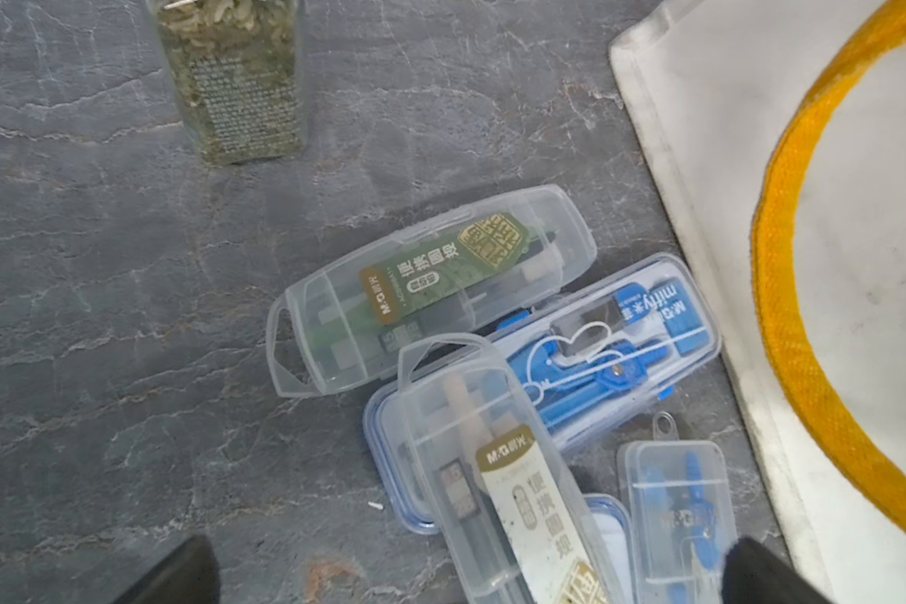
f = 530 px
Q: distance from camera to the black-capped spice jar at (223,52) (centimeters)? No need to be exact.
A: Measured from the camera, the black-capped spice jar is 15 centimetres away.
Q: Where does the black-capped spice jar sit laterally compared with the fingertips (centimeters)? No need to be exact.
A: Measured left/right from the fingertips, the black-capped spice jar sits 7 centimetres left.
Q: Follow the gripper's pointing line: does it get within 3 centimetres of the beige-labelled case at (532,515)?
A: nope
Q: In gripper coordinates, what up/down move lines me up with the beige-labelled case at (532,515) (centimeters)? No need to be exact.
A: The TCP, moving up or down in gripper coordinates to center on the beige-labelled case at (532,515), needs to go 6 centimetres down.
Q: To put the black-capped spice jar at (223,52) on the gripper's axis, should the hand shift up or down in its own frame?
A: To aim directly at the black-capped spice jar at (223,52), the end effector must shift, in its own frame, up.
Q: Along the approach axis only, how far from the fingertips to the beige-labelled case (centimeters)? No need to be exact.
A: Counting only the direction the gripper points, the beige-labelled case is ahead of the jaw tips by 5 centimetres.
